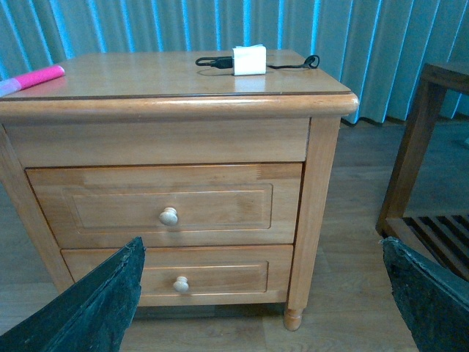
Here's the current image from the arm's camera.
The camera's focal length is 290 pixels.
1. Guess how far the shallower drawer at x=220, y=278 is from the lens.
~50.7cm
2. Tell me whether the shallower drawer at x=220, y=278 is left or right of the end effector.
left
3. From the end effector's own viewpoint, up or down to point at the shallower drawer at x=220, y=278?
down
